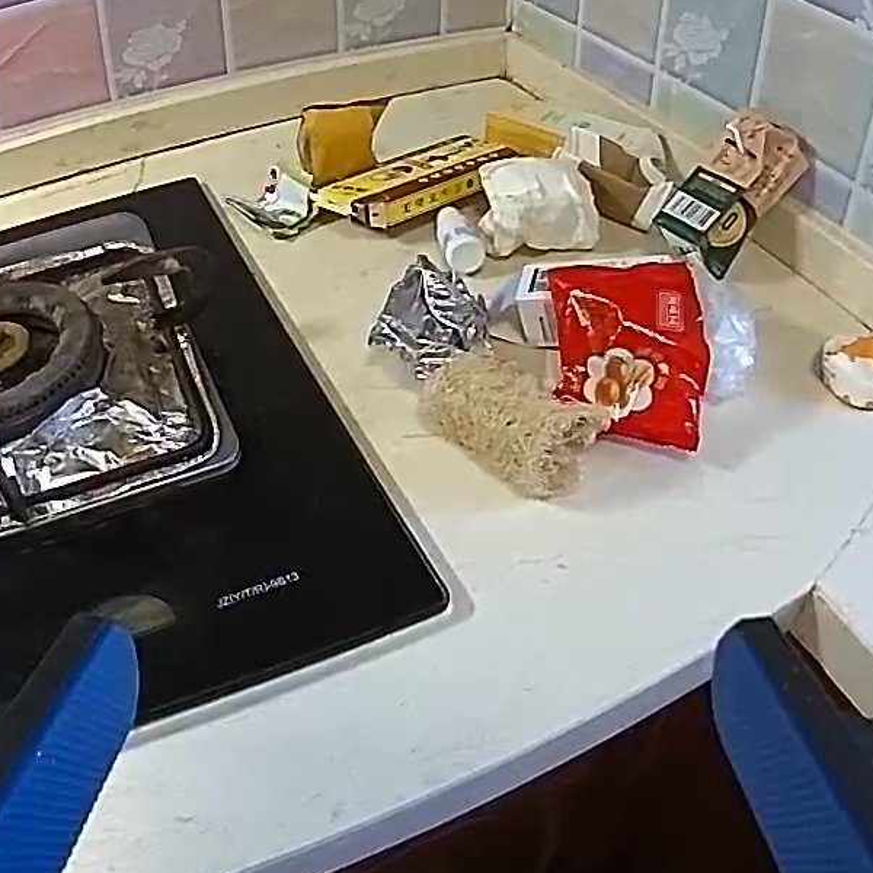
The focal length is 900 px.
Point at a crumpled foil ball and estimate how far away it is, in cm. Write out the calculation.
Pixel: (428, 320)
Edges: (388, 293), (472, 351)
Apparent span = sqrt((472 - 388)**2 + (351 - 293)**2) = 102 px
True span ~ 5.4 cm
Distance = focal length * true span / apparent span = 900 * 5.4 / 102 = 47.6 cm
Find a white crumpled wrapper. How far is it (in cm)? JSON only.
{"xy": [537, 204], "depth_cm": 56.9}
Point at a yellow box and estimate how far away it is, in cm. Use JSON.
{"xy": [403, 182], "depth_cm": 59.6}
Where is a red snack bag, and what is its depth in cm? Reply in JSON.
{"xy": [632, 349], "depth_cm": 45.7}
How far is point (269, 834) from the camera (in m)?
0.302
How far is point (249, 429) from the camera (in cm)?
45.5
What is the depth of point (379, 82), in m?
0.769
